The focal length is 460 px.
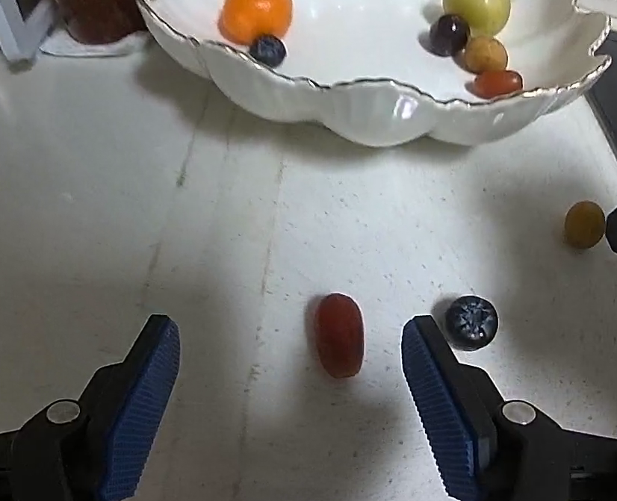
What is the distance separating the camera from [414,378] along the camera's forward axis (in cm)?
10.7

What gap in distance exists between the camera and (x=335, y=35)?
279 millimetres

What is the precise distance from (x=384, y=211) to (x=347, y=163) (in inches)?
1.32

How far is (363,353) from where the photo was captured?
0.539ft

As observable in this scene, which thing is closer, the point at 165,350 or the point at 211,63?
the point at 165,350

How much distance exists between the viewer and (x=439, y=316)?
182 millimetres

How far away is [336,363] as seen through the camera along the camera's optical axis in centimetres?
16.0

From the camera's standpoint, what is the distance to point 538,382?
0.166 m

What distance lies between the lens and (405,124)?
17.5 centimetres

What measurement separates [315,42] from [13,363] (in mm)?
249

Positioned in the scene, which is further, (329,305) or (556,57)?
(556,57)

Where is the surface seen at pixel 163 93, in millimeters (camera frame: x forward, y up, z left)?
(253, 93, 87)

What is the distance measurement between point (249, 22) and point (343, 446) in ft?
0.752

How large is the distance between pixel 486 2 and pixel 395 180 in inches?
5.73

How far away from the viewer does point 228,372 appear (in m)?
0.167

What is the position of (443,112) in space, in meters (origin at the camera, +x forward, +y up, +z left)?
(0.164, 0.052, -0.052)

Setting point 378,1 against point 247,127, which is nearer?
point 247,127

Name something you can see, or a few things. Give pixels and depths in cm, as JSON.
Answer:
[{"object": "red grape", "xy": [338, 334], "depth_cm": 16.2}, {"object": "counter", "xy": [10, 221], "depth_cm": 20.0}]
